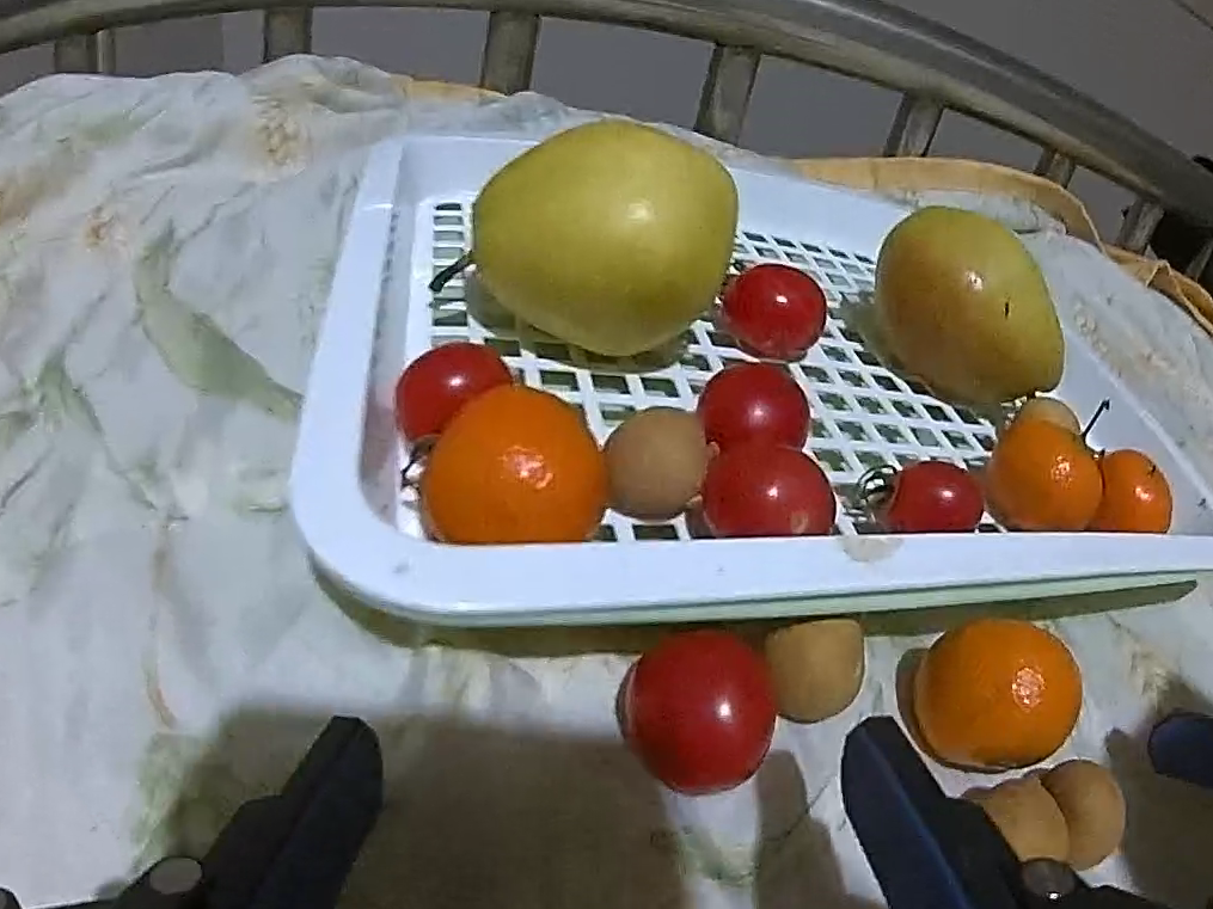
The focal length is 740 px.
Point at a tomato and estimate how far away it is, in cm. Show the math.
Position in the image: (696, 702)
Opposite edges: (682, 633), (714, 791)
Size in pixels = sqrt((714 - 682)^2 + (791 - 633)^2) = 161 px
Physical size: about 3.1 cm
Depth = focal length * physical size / size in pixels = 740 * 3.1 / 161 = 14.2 cm
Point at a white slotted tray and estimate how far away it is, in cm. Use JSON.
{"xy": [357, 520], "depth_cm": 13.0}
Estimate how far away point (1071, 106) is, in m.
0.405
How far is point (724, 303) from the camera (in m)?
0.242
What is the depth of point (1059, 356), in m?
0.230
